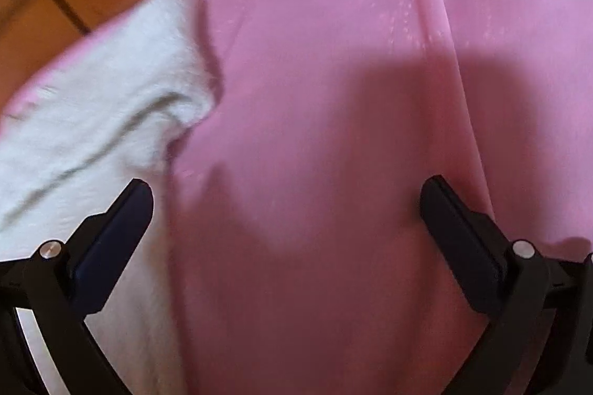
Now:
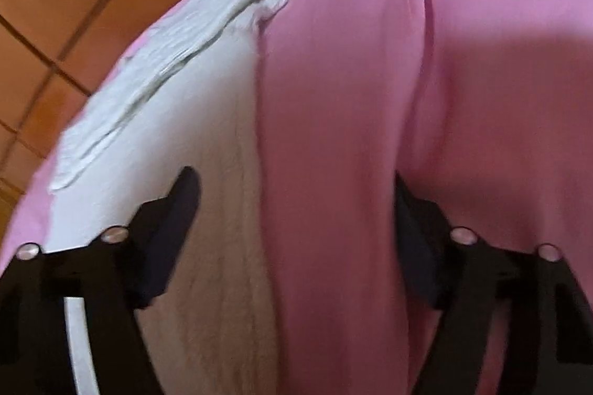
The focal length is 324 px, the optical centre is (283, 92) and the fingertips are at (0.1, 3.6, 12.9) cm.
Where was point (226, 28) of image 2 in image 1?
[119, 146]
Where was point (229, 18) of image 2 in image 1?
[124, 128]
